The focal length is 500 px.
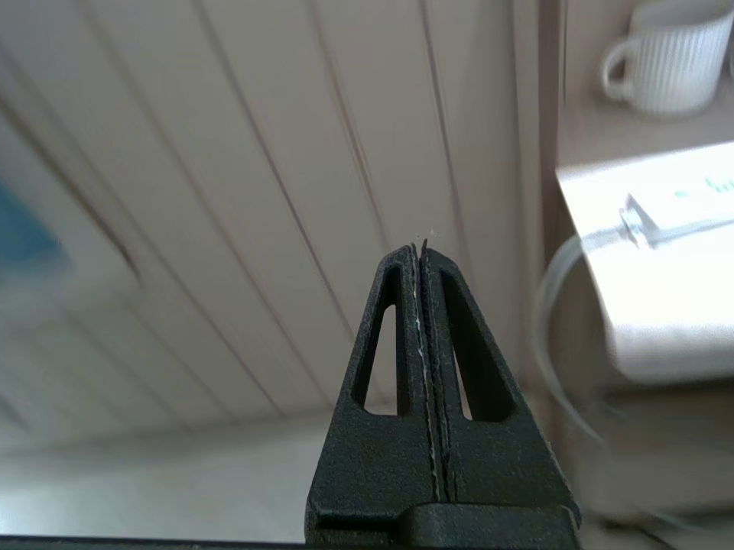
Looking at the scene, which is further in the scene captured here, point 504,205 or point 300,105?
point 504,205

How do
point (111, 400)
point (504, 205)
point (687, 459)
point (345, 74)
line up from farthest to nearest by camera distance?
point (111, 400) > point (687, 459) > point (504, 205) > point (345, 74)

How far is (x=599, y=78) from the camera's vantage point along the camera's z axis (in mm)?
531

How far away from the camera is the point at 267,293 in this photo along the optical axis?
890mm

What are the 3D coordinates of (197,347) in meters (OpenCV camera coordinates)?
(-0.337, 0.145, 0.992)

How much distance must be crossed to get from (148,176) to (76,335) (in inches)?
17.36

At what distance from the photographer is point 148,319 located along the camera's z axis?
36.82 inches

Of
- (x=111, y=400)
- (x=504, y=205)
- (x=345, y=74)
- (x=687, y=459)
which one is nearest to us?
(x=345, y=74)

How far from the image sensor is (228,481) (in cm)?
113.8

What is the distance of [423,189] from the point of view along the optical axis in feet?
2.417

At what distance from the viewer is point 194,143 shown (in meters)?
0.678

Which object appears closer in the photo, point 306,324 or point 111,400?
point 306,324

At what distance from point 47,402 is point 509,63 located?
1.184m

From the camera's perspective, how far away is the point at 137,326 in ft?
3.103

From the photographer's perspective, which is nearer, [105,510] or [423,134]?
[423,134]

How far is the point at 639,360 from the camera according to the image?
391mm

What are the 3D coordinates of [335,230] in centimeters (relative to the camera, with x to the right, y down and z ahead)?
(-5.0, -7.0, 79.0)

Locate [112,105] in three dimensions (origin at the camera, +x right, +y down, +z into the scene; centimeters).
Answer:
(-32.6, -21.6, 64.0)

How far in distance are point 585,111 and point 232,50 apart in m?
0.414

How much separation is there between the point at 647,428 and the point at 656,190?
776 millimetres

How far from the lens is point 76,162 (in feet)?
2.293

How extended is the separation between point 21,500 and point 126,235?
0.940m

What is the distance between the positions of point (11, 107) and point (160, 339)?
0.482 meters
